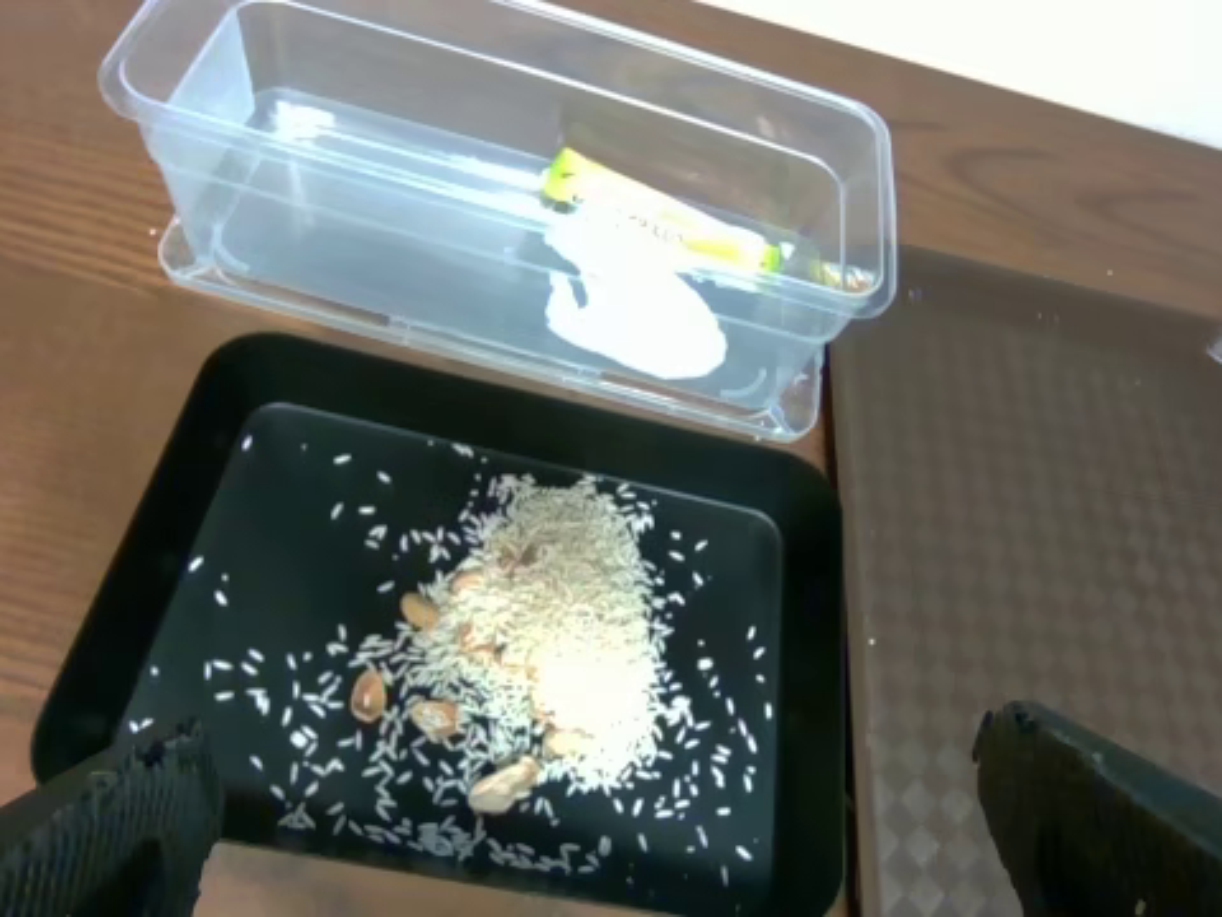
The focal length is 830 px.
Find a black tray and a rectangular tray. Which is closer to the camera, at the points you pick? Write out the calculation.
Black tray: at (299, 403), depth ≈ 36.7 cm
Rectangular tray: at (1108, 564), depth ≈ 42.0 cm
Comparison: 36.7 < 42.0
Answer: black tray
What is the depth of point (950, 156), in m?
0.55
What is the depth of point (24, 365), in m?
0.35
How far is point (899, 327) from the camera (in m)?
0.47
